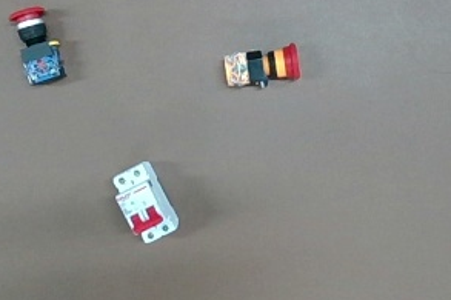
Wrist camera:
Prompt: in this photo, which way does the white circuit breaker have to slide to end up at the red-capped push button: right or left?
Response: left

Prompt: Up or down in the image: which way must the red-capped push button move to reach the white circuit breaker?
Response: down

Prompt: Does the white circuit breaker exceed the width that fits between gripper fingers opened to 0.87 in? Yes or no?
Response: yes

